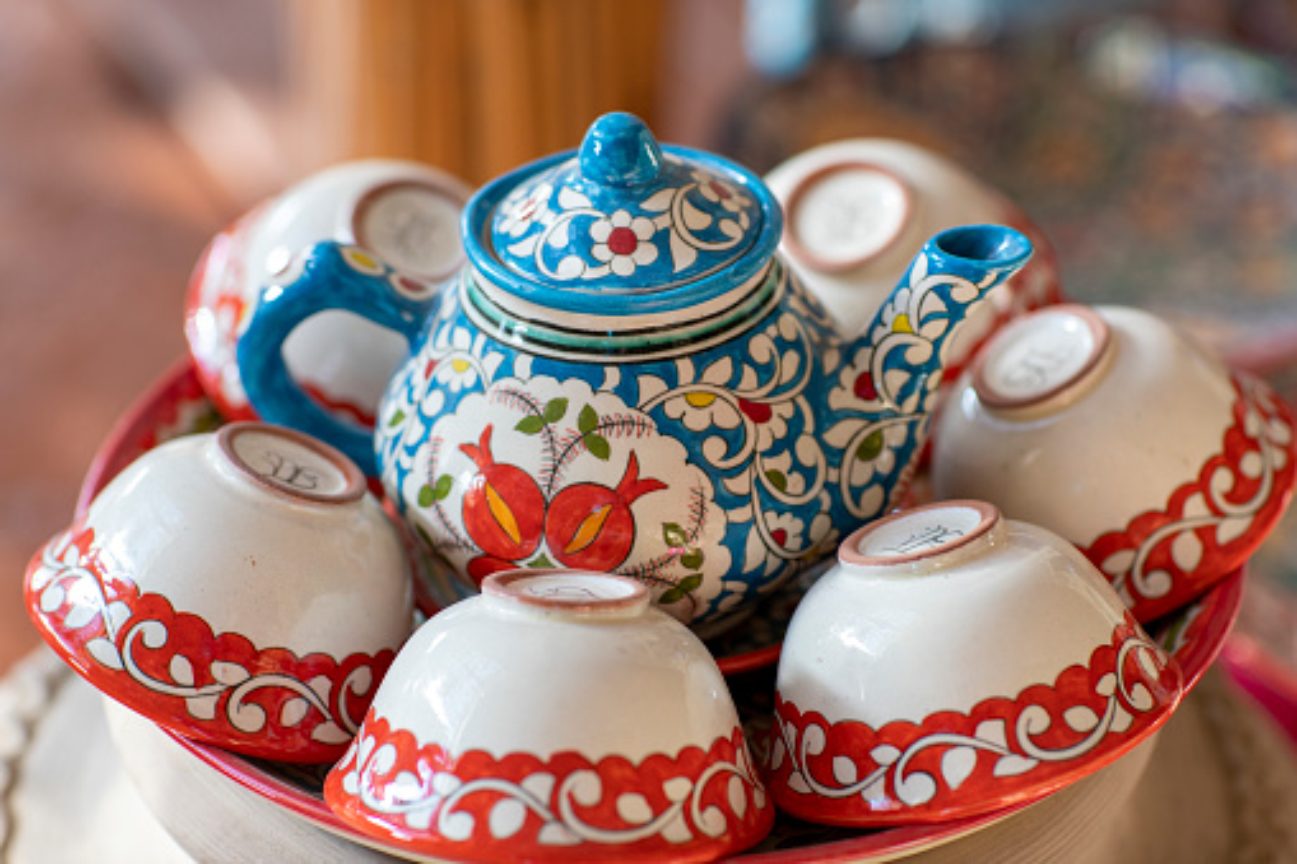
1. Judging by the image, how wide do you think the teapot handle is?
about 53 millimeters
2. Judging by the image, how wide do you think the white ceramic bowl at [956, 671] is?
about 90 millimeters
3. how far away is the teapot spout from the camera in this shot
about 639 millimeters
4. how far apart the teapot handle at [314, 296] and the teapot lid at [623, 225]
about 93 millimeters
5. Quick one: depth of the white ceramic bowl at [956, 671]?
about 589 millimeters
